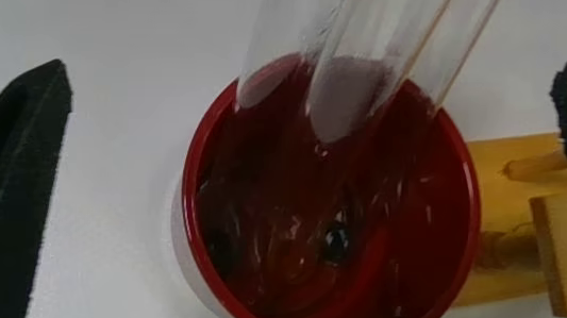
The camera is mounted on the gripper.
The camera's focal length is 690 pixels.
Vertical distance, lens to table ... 26.7 centimeters
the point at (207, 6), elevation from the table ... 0.0 centimeters
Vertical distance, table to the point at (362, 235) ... 4.1 centimeters
